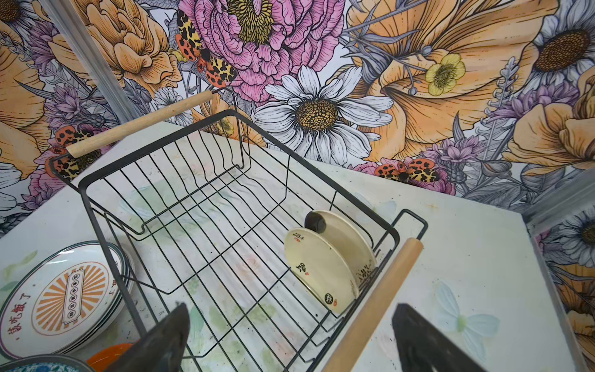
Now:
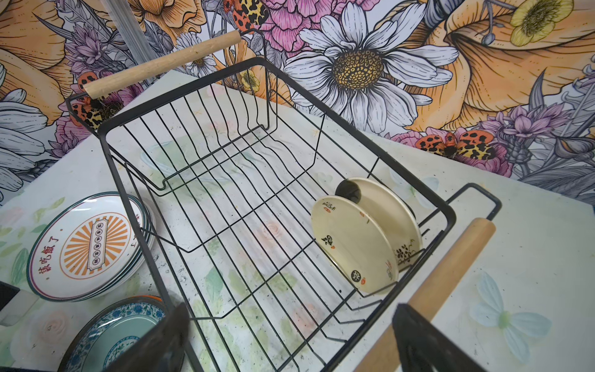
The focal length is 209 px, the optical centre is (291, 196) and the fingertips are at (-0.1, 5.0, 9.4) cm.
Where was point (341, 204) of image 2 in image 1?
[307, 234]
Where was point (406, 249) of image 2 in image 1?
[368, 269]
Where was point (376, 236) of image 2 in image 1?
[338, 261]
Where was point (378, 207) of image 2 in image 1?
[341, 234]
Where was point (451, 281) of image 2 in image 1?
[389, 293]
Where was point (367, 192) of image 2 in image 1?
[330, 221]
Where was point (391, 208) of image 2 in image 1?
[351, 234]
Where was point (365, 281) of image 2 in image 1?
[336, 302]
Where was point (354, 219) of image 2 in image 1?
[320, 246]
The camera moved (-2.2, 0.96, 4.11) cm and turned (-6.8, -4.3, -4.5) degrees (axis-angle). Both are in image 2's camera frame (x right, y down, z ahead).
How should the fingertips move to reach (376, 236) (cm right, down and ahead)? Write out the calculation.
In image 1: (338, 261)
Lens distortion: small
Without the rotation = (338, 261) rotated by (6.8, 4.3, 4.5) degrees = (349, 240)
Shift in x = 349 - 376 = -27 px
Pixels from centre = 349 - 291 = 58 px
Depth = (focal length × move right - pixels from centre × move ahead) / shift = (209 × (-2.2) - 58 × 4.11) / (-27) = (-459.8 - 238.38) / (-27) = -698.18 / (-27) = 25.9 cm
Right of the camera ≈ 10.5 cm
Down from the camera ≈ 4.6 cm
Offset = (right, down, depth) - fingertips = (10.5, 4.6, 25.9) - (-0.1, 5.0, 9.4) = (10.6, -0.4, 16.5) cm
Between the fingers? no
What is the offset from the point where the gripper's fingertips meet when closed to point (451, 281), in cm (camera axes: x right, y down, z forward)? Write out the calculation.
In image 1: (389, 293)
Lens distortion: small
Without the rotation = (389, 293) rotated by (6.8, 4.3, 4.5) degrees = (396, 275)
Shift in x = 396 - 451 = -55 px
Pixels from centre = 396 - 291 = 105 px
Depth = (focal length × move right - pixels from centre × move ahead) / shift = (209 × (-2.2) - 105 × 4.11) / (-55) = (-459.8 - 431.55) / (-55) = -891.35 / (-55) = 16.2 cm
Right of the camera ≈ 12.4 cm
Down from the camera ≈ 6.1 cm
Offset = (right, down, depth) - fingertips = (12.4, 6.1, 16.2) - (-0.1, 5.0, 9.4) = (12.5, 1.1, 6.8) cm
Between the fingers? no
